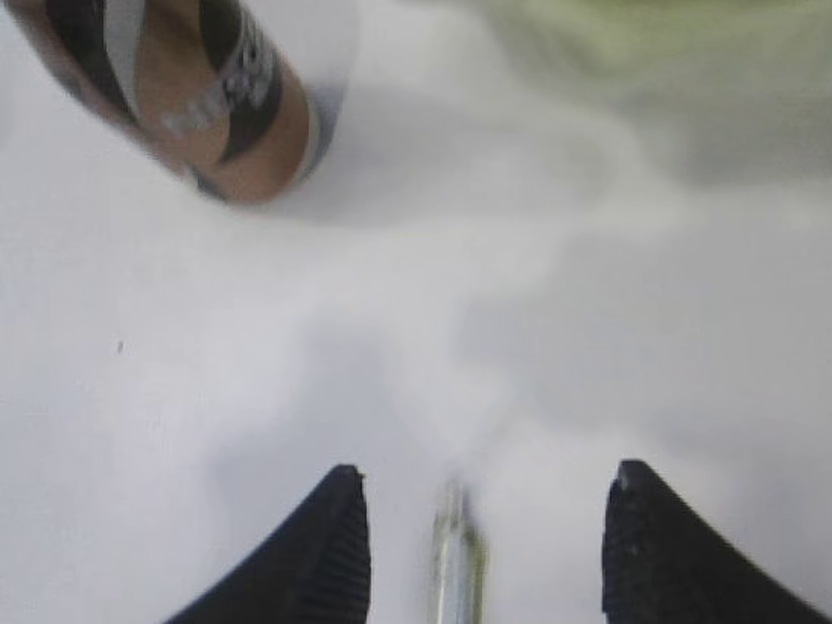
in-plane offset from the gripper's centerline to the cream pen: 1 cm to the left and 9 cm down
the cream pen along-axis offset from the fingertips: 7 cm
